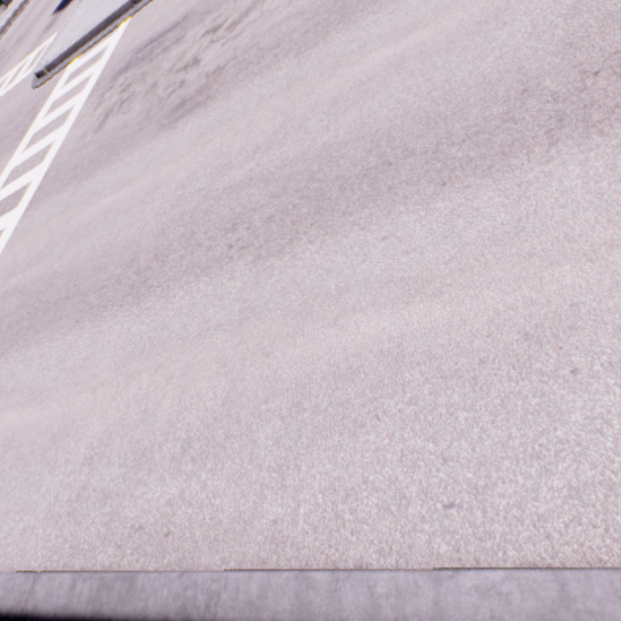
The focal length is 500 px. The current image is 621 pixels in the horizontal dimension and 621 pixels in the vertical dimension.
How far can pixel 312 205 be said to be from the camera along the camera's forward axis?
5.16m

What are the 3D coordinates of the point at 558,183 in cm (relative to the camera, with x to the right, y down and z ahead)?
(180, -91, 356)

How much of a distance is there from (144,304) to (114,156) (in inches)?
184

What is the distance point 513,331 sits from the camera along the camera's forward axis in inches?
124

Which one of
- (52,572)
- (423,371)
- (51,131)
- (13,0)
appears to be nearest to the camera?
(423,371)

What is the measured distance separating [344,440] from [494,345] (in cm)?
120

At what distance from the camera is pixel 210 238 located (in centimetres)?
598

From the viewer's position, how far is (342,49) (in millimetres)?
6613

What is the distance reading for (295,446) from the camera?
12.0 feet

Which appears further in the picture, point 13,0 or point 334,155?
point 13,0

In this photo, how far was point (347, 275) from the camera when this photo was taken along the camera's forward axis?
432cm

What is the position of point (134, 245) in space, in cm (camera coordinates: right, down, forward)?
(-235, -87, 704)

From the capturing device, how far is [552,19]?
4.56 meters

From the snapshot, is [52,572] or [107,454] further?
[107,454]

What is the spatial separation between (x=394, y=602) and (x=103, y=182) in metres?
8.51

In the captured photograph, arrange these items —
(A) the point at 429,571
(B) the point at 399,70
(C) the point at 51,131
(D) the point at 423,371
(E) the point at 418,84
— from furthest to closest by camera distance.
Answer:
(C) the point at 51,131 → (B) the point at 399,70 → (E) the point at 418,84 → (D) the point at 423,371 → (A) the point at 429,571

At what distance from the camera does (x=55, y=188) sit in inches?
413

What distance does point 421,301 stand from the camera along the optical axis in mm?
3711

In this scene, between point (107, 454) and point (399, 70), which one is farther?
point (399, 70)

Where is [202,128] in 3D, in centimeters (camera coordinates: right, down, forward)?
(-160, -273, 786)

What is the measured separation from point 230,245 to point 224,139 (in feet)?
7.52

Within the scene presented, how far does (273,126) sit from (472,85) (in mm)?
2717

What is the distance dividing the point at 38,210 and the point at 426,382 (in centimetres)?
961
